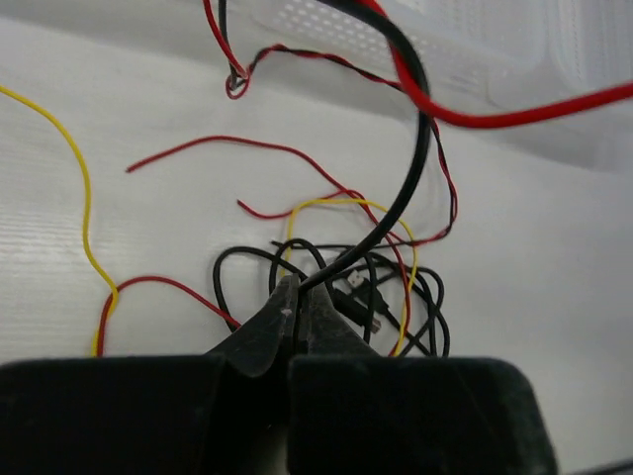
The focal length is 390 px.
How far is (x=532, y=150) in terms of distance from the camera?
463 millimetres

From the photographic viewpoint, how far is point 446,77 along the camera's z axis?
41.4 cm

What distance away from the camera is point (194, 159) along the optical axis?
28.6cm

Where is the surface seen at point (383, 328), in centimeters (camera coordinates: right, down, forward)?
(5.6, 7.4, 33.7)

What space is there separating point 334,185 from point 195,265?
0.443 feet

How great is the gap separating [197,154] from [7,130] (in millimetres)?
114

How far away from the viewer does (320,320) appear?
0.099 metres

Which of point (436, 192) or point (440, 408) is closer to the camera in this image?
point (440, 408)

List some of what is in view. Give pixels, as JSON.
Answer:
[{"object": "thin black cable", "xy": [413, 178]}]

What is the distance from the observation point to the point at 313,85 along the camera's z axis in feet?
1.109

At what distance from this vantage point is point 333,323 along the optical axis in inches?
3.80

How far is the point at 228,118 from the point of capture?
0.988 ft

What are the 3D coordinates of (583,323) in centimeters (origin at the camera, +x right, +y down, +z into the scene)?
(32.1, 9.7, 46.6)

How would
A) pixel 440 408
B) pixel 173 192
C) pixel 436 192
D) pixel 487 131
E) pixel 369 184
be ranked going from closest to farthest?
pixel 440 408 → pixel 173 192 → pixel 369 184 → pixel 436 192 → pixel 487 131

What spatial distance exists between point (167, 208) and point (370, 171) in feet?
0.586

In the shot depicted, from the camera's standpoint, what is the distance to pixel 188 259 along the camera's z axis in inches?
10.85

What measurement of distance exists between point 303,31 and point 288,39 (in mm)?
25

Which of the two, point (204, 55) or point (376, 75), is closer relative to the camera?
point (204, 55)
